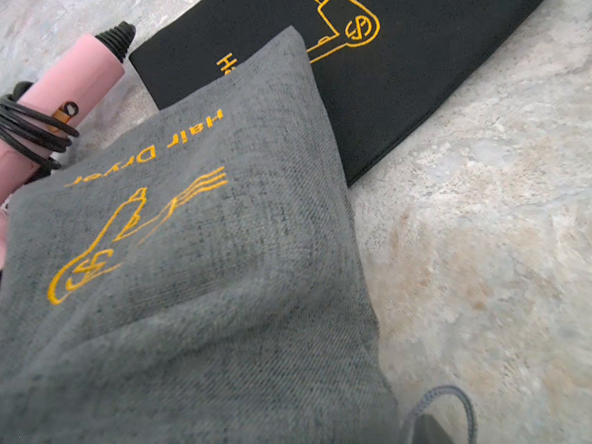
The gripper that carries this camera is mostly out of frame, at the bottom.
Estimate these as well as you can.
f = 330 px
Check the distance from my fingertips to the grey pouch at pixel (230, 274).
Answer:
That's about 53 millimetres.
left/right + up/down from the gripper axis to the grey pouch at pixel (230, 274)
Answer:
You'd move 32 millimetres to the left and 37 millimetres up.
